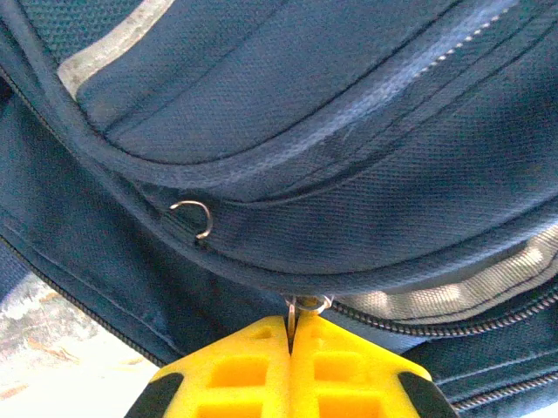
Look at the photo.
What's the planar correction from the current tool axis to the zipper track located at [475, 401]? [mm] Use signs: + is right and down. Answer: [68, 43]
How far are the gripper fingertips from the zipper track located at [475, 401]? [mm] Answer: 81
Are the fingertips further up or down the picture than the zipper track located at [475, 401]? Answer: up
